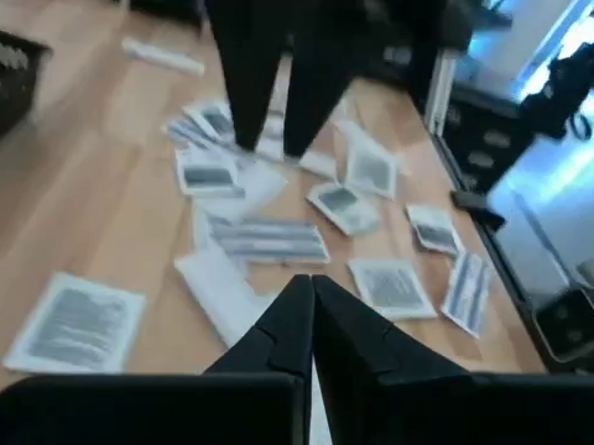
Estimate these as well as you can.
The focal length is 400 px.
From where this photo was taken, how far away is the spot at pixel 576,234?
About 91.0 in

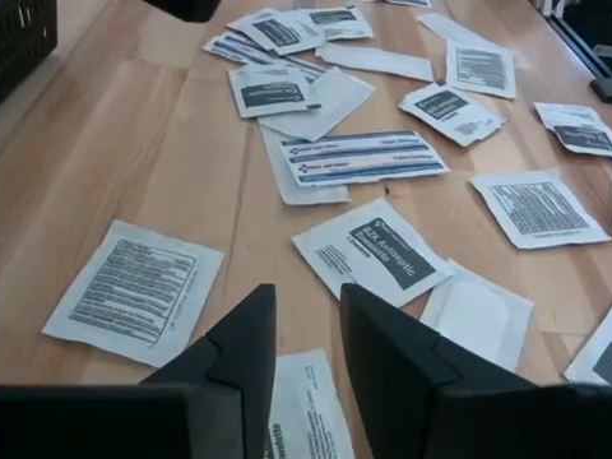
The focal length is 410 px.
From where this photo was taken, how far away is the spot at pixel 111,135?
About 8.5 in

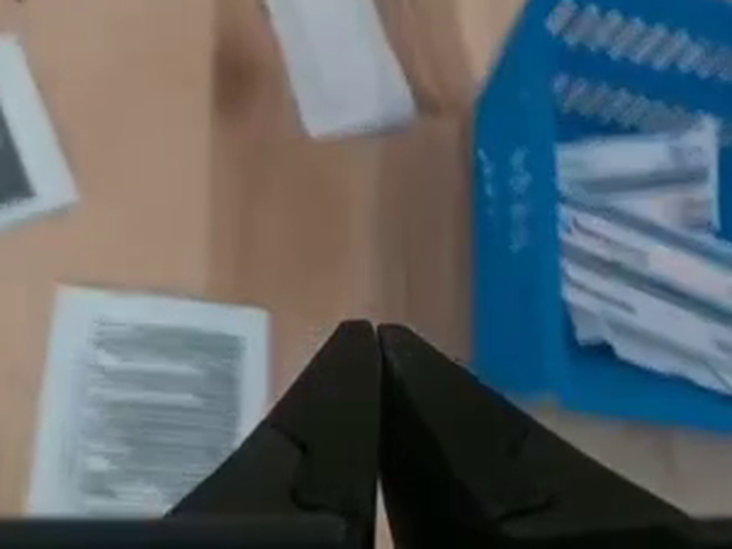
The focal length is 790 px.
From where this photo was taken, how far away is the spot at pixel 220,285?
About 7.8 in

